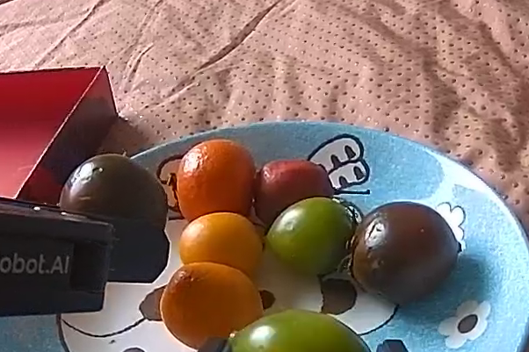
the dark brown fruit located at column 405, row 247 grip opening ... 4 cm
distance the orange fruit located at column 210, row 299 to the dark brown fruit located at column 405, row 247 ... 7 cm
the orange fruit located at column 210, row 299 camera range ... 22 cm
